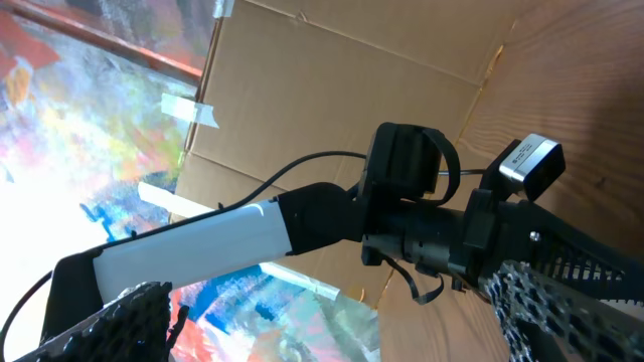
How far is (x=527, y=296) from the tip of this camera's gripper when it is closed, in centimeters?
5.4

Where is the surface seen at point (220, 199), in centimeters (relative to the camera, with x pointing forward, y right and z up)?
(86.4, -26.0, -5.3)

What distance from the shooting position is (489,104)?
62.1 centimetres

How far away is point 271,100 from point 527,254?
66.1cm

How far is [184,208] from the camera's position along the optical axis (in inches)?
34.99

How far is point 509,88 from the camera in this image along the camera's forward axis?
55.4 cm

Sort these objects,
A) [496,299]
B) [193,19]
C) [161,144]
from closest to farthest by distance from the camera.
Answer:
[496,299] < [193,19] < [161,144]

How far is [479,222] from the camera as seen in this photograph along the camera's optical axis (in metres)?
0.22

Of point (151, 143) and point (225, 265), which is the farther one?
point (151, 143)

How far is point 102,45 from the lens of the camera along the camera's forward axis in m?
0.86

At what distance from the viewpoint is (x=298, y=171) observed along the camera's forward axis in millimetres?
803

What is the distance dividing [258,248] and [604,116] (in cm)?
35.2

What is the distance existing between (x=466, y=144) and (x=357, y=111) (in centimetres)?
24.2

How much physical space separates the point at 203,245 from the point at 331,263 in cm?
61.2

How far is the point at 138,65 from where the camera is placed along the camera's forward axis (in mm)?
857

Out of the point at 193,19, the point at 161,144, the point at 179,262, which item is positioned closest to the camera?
the point at 179,262

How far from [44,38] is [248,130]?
641 millimetres

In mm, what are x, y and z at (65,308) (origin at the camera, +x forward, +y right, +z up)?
(255, -200, -101)

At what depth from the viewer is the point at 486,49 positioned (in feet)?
2.18

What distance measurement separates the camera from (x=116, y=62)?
2.843ft

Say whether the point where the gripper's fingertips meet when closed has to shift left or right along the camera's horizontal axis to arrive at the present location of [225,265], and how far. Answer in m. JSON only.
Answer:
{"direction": "left", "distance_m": 0.080}

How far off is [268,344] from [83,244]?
656 millimetres

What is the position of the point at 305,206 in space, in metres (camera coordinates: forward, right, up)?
(0.282, -0.012, -0.023)

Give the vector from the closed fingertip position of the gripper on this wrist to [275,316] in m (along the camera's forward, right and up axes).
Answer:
(0.838, -0.125, -0.356)

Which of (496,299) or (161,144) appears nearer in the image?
(496,299)

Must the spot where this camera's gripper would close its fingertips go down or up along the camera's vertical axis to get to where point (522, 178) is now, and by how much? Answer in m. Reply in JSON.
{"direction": "up", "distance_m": 0.036}

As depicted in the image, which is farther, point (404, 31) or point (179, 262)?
point (404, 31)
